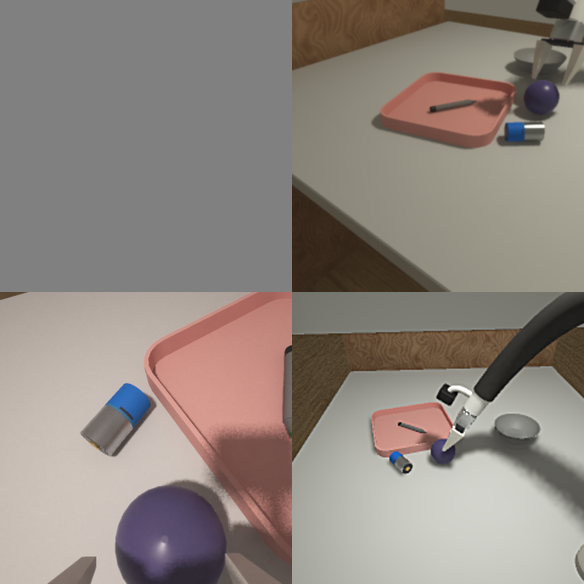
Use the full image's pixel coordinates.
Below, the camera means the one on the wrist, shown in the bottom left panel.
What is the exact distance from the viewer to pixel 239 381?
0.209 meters

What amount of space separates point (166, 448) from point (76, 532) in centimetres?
10.2

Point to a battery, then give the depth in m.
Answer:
(116, 419), 0.182 m

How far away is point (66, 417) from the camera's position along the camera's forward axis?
0.231m

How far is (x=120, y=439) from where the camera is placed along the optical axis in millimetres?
187

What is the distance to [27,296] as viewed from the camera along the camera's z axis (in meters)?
0.354

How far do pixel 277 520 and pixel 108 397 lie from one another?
19.1 cm

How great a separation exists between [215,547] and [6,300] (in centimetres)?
45.1

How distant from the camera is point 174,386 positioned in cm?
22.1

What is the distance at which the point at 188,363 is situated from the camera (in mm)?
231

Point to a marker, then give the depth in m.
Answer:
[291, 389], 0.181 m

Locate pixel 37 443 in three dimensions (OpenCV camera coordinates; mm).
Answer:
(-108, 5, 224)

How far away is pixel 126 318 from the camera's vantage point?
0.289 m

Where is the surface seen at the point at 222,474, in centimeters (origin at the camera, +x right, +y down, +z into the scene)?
(5.7, 2.7, 15.4)

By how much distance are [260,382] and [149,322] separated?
162 mm

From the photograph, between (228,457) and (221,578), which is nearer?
(221,578)

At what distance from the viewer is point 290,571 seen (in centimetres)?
13.8

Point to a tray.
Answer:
(250, 428)

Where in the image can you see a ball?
[170,539]
